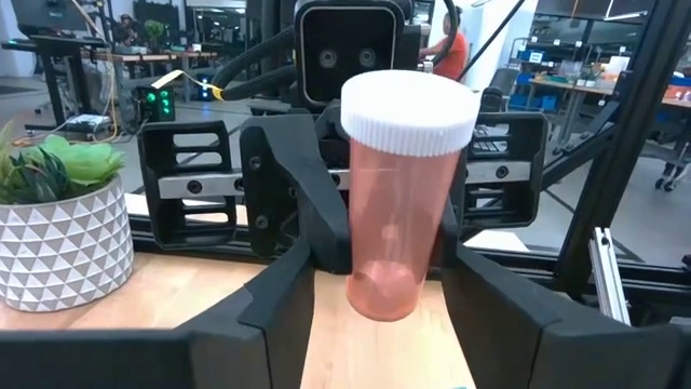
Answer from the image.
* **the pink-orange medicine bottle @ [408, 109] camera depth:** 62 mm.
* **planar fingertip move to the pink-orange medicine bottle:** Right by 1 mm, up by 49 mm.
